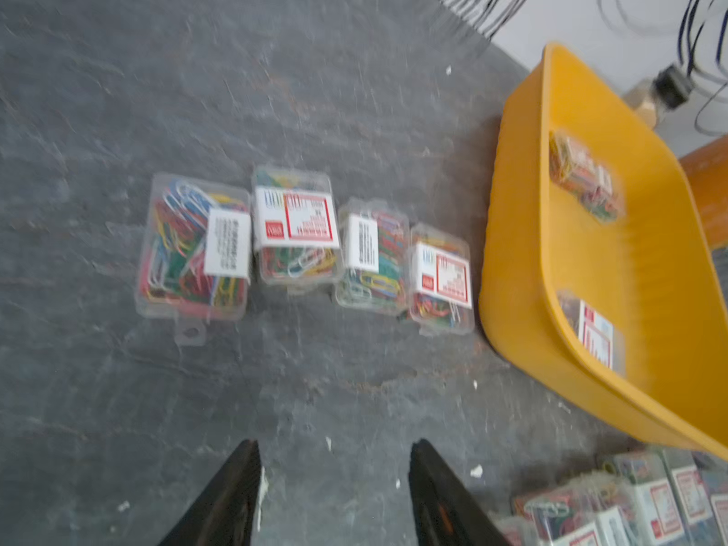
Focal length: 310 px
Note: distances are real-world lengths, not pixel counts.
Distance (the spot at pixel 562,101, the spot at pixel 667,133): 36 cm
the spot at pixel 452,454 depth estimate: 21 cm
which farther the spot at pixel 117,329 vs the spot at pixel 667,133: the spot at pixel 667,133
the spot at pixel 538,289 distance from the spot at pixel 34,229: 28 cm
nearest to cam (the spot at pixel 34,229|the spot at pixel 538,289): the spot at pixel 34,229
